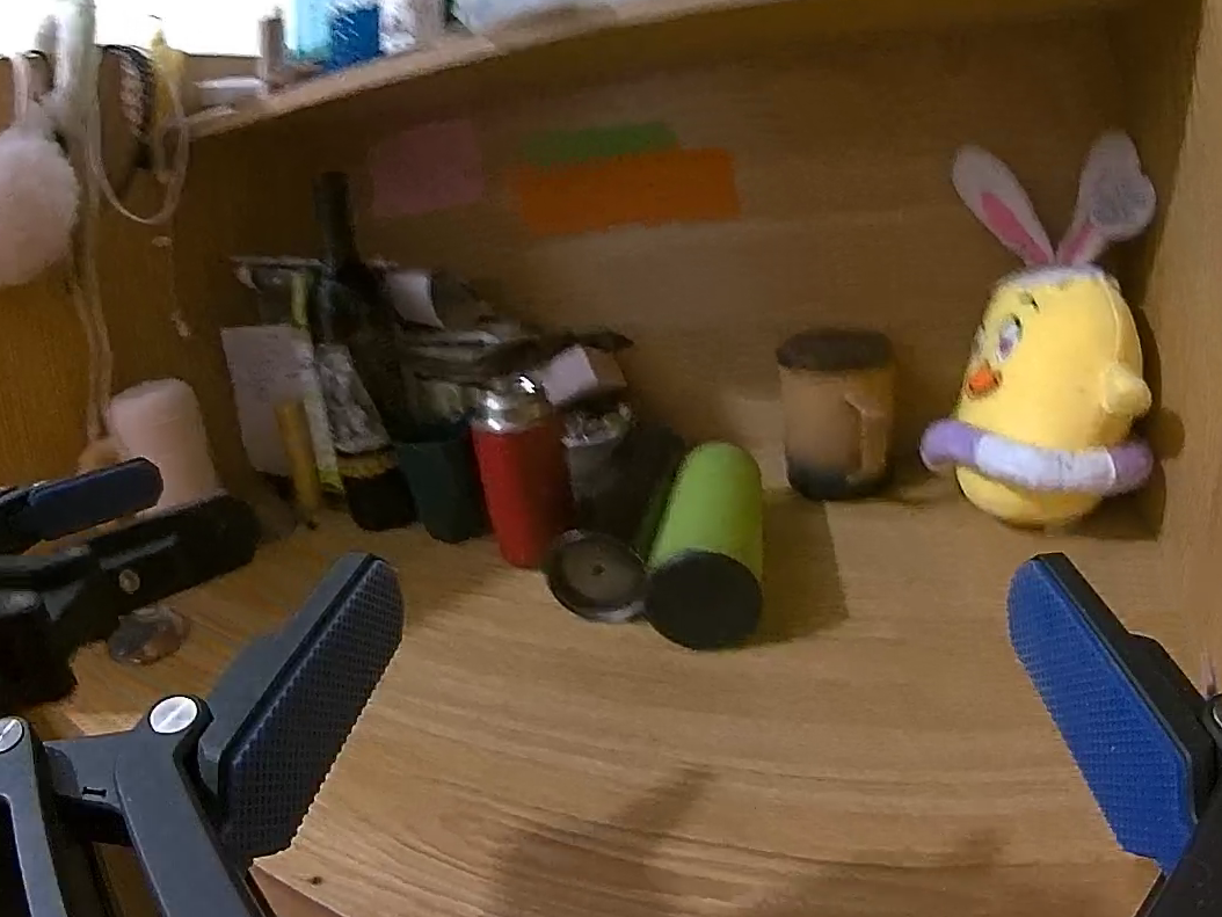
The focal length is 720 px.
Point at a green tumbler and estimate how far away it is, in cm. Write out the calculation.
Position in the image: (707, 545)
Edges: (653, 546), (762, 546)
Span in pixels = 762 - 653 = 109 px
Real span ≈ 6.1 cm
Depth = focal length · real span / span in pixels = 720 · 6.1 / 109 = 40.3 cm
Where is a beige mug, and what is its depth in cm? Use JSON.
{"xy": [836, 372], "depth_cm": 50.5}
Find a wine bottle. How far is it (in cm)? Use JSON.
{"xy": [354, 330], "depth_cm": 50.4}
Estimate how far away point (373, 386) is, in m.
0.516
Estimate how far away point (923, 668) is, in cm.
33.9
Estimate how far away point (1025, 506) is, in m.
0.423
